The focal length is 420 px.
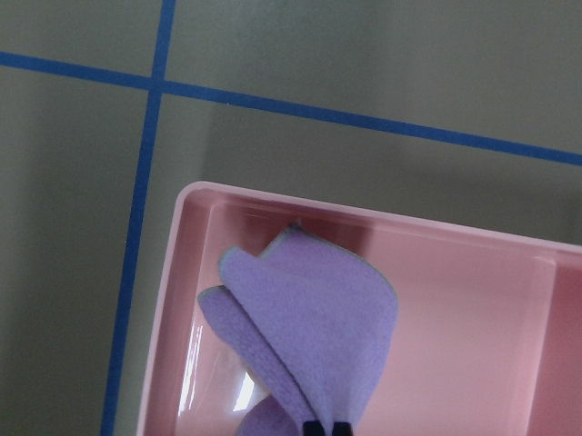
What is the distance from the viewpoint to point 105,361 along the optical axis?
13.08 inches

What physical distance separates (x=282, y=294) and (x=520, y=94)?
0.29m

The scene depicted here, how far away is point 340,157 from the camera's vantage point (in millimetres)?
345

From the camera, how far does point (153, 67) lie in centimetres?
32.7

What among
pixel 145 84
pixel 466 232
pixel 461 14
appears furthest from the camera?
pixel 461 14

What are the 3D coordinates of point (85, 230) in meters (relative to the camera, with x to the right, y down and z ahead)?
(-0.160, 0.011, 0.327)

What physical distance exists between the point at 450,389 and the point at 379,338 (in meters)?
0.20

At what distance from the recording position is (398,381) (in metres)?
0.35

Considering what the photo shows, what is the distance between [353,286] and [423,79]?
0.698 ft

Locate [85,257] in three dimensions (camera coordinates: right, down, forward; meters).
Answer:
(-0.161, 0.032, 0.328)

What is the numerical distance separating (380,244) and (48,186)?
26.6 centimetres

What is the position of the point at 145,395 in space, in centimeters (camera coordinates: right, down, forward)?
(-8.1, 9.9, 23.2)

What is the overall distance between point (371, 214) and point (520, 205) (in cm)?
19.2

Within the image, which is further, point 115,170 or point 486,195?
point 486,195

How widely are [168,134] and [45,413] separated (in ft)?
0.79

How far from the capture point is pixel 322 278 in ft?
0.73

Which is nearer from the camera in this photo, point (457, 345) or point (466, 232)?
point (466, 232)

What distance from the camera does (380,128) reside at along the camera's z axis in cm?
34.7

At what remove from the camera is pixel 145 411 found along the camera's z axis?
233 mm

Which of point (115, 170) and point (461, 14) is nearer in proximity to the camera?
point (115, 170)

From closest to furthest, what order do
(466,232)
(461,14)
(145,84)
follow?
1. (466,232)
2. (145,84)
3. (461,14)

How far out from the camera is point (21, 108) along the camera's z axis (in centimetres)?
31.9

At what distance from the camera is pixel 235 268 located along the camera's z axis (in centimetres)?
21.0
